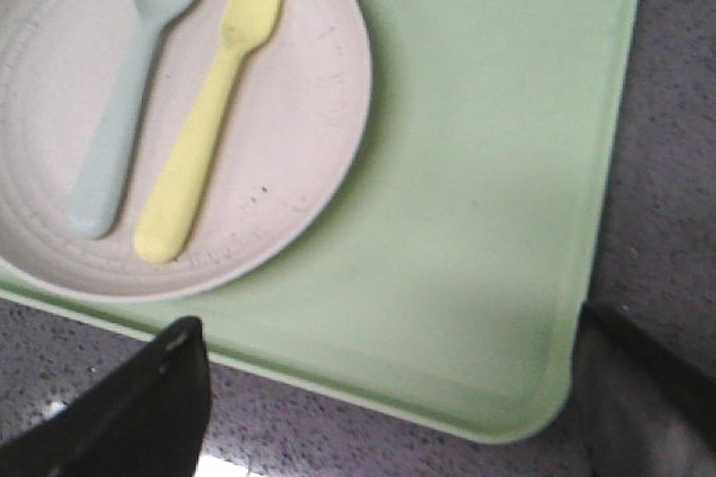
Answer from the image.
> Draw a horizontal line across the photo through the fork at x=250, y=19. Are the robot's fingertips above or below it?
below
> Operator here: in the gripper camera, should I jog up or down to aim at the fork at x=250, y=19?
up
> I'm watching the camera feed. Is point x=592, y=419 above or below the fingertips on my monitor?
below
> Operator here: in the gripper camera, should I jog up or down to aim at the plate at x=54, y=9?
up
